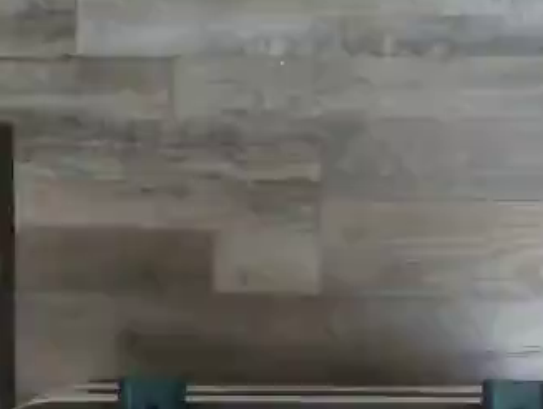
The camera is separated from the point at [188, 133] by 99.7 cm.
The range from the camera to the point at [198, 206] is 99.2 cm.
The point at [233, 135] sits 99.6 cm from the camera.
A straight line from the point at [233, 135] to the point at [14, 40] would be 23.8 cm long.
